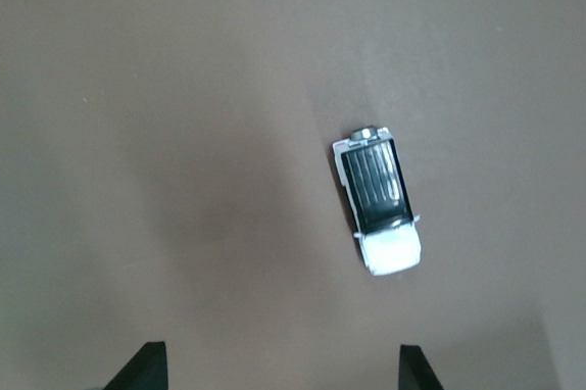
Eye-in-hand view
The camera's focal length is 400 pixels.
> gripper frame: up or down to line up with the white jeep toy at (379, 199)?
up
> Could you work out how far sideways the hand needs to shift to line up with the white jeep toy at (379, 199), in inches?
2.7 inches to the right
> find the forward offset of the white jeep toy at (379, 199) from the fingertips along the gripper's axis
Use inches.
~7.0 inches
